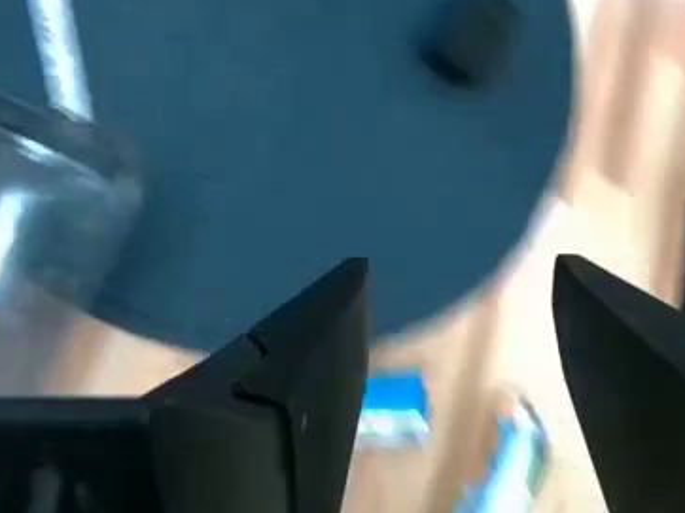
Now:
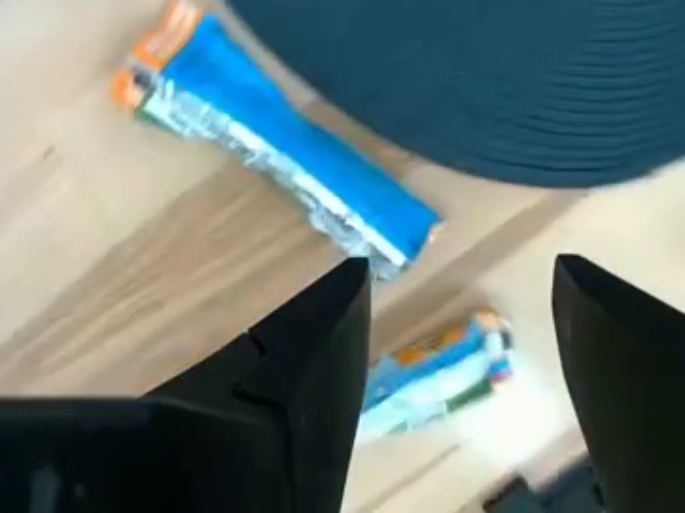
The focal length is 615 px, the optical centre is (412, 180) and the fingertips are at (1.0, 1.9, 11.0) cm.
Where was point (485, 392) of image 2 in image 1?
[543, 463]
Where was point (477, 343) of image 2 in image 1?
[510, 428]
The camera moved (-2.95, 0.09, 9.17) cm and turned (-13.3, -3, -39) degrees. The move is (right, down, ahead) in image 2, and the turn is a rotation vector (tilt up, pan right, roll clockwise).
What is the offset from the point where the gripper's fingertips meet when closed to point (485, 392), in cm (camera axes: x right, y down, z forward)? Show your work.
In image 1: (543, 463)
Lens distortion: small
Without the rotation = (543, 463) rotated by (13.3, 3, 39) degrees = (415, 341)
Shift in x = 415 - 485 = -70 px
Pixels from centre = 415 - 412 = 3 px
Depth = (focal length * move right - pixels from centre * move ahead) / shift = (615 * (-2.95) - 3 * 9.17) / (-70) = (-1814.25 - 27.51) / (-70) = -1841.76 / (-70) = 26.3 cm
Right of the camera = (x - centre x) * depth / focal length = (485 - 412) * 26.3 / 615 = 3.1 cm
Down from the camera = (y - centre y) * depth / focal length = (392 - 180) * 26.3 / 615 = 9.1 cm
From the fingertips = (right, down, depth) - fingertips = (3.1, 9.1, 26.3) - (1.0, 1.9, 11.0) = (2.1, 7.2, 15.3) cm
Between the fingers? no
